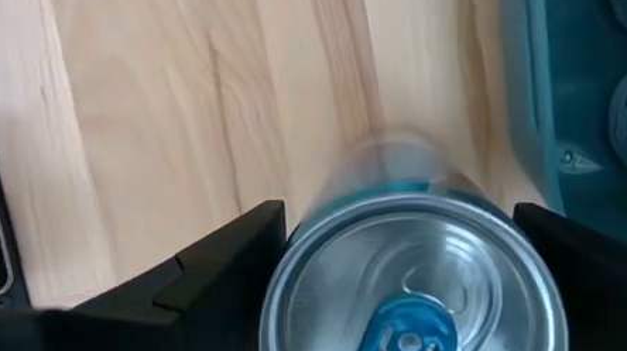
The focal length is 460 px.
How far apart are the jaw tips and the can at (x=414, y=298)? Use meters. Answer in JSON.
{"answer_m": 0.034}

